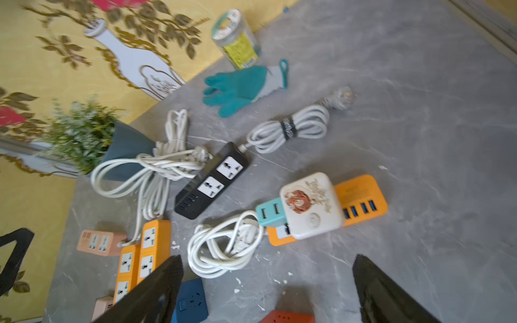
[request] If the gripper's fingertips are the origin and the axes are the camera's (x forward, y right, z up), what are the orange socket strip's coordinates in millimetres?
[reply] 131, 122, 6
